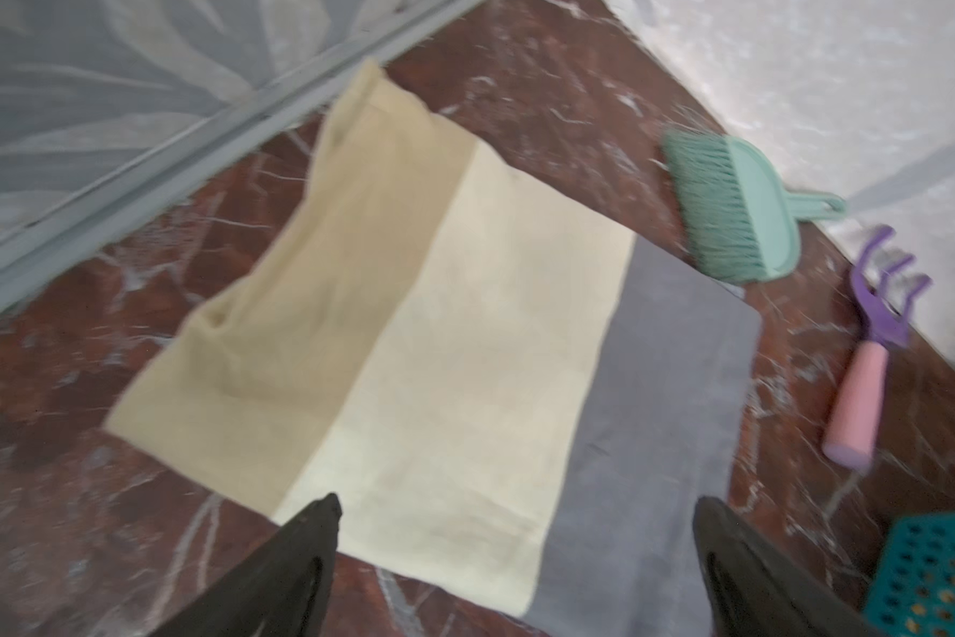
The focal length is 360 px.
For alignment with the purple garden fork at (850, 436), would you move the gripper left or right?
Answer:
right
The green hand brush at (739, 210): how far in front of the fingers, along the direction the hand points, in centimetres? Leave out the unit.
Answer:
23.2
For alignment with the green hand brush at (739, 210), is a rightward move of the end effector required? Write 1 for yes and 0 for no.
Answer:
1
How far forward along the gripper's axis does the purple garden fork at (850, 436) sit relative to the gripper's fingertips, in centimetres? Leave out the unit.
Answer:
12.5
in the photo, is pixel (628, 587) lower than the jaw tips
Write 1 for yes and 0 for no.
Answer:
1
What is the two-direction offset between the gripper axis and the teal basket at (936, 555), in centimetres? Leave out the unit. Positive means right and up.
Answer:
[26.2, -13.8]
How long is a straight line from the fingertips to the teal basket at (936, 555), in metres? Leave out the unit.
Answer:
0.305
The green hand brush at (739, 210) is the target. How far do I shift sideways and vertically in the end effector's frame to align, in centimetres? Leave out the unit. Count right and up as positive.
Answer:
[18.2, 2.5]
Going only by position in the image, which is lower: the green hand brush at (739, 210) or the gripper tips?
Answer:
the gripper tips
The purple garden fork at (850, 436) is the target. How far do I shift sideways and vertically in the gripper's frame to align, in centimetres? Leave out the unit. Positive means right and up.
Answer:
[23.5, -9.8]
